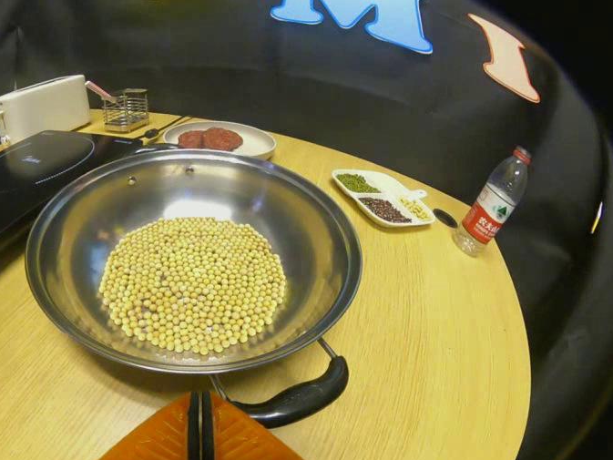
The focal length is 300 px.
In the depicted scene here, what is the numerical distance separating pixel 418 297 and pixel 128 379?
1.030ft

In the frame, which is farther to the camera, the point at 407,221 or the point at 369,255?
the point at 407,221

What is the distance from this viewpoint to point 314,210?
289mm

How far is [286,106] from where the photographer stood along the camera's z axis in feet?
2.095

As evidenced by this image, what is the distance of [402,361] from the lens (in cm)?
24.5

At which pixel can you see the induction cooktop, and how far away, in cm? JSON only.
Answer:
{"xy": [8, 190], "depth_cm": 20.7}

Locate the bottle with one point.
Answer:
[489,204]

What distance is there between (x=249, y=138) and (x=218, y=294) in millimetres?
437

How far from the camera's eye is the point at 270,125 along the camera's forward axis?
67.2 cm

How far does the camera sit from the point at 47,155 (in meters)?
0.287

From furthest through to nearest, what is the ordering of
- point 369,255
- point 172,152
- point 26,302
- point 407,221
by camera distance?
point 407,221 → point 369,255 → point 172,152 → point 26,302

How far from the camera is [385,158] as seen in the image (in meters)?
0.668

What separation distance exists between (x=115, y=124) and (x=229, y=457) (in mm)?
658

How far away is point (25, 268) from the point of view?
0.126 meters

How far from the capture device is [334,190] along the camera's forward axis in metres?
0.487

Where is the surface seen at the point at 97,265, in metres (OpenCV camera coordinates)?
(-0.180, 0.031, 0.206)

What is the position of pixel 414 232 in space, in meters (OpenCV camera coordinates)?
(0.177, -0.002, 0.450)

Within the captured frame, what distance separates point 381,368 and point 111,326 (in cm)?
23.3

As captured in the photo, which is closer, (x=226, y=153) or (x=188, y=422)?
(x=188, y=422)
